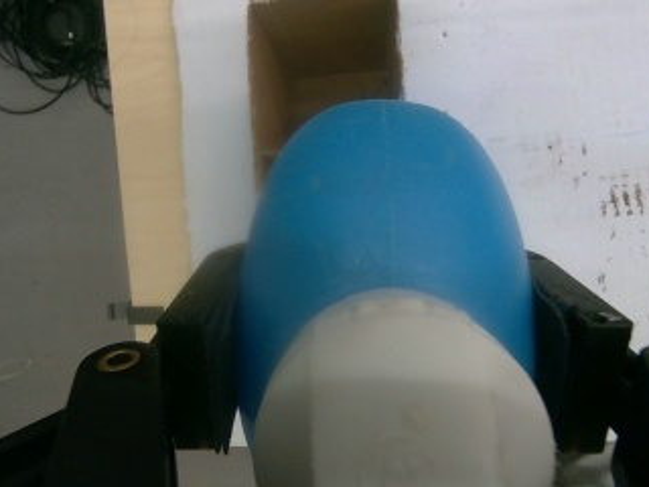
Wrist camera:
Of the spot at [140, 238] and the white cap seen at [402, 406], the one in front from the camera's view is the white cap seen at [402, 406].
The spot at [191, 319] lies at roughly 75 millimetres from the camera.
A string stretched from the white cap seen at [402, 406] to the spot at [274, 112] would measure 325 millimetres.
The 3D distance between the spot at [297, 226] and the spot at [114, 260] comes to 1270 millimetres.
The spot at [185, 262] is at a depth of 493 millimetres.
